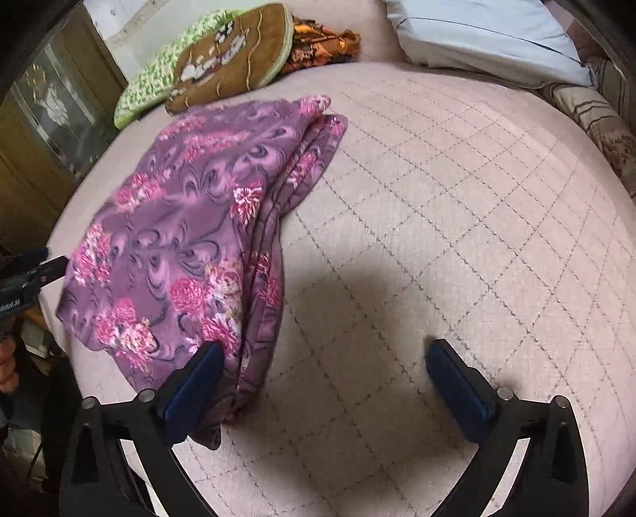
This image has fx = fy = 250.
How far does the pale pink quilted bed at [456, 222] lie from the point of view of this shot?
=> approx. 6.1 inches
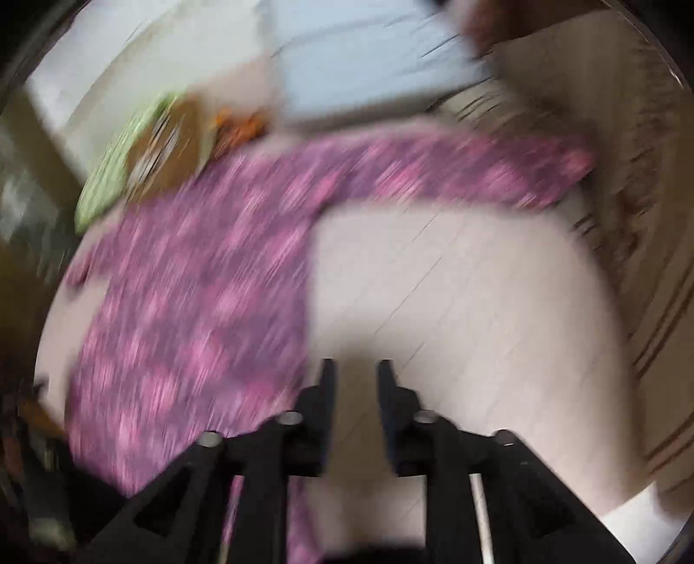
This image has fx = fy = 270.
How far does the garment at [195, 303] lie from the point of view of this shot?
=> approx. 9.9 inches
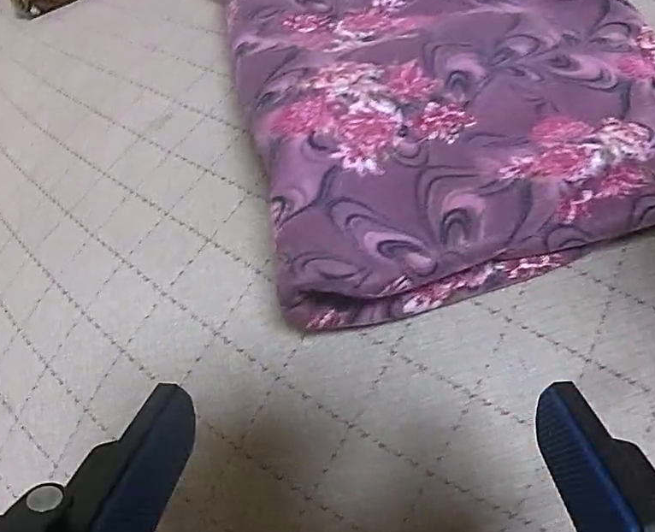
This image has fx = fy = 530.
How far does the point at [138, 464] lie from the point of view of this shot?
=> approx. 3.4 inches
